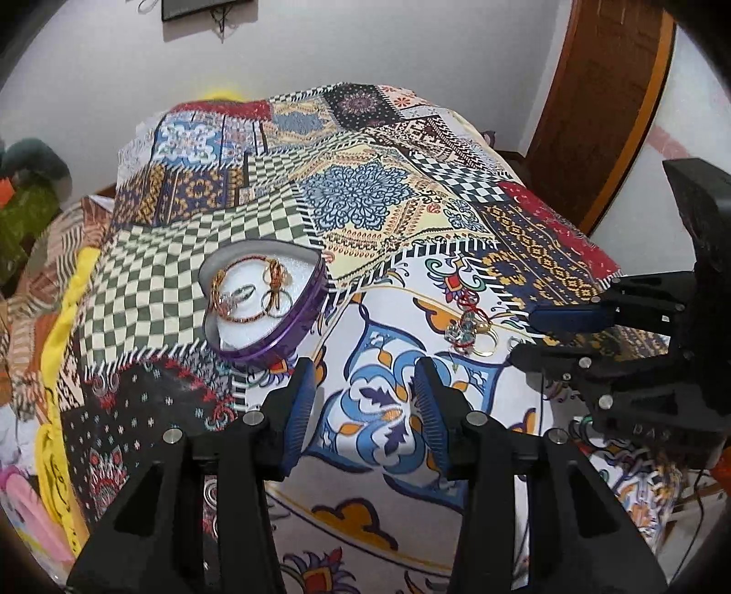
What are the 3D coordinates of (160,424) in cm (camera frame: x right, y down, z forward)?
(-14.0, 8.8, 13.7)

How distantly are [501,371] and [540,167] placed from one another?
2.08 metres

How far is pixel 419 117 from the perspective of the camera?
0.54 metres

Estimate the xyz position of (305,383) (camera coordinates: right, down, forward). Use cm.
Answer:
(-2.4, 3.5, 10.4)

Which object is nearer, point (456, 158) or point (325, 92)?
point (456, 158)

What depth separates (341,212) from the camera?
26.6 cm

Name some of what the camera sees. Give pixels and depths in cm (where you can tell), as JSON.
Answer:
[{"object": "purple heart-shaped tin", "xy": [270, 320], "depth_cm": 17.6}, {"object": "wooden door", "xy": [594, 114]}, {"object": "bedspread", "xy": [389, 206], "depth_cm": 26.4}]

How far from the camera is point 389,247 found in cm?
22.5

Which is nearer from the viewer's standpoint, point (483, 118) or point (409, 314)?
point (409, 314)

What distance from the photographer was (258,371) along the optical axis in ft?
0.58

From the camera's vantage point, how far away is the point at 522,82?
126.1cm

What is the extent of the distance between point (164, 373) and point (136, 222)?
0.23 metres

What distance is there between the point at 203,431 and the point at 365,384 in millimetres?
113

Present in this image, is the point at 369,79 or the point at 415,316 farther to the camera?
the point at 369,79

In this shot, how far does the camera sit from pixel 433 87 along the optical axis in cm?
120.6

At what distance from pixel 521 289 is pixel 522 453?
0.16m

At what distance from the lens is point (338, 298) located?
20.9 centimetres

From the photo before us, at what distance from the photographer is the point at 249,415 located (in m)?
0.08
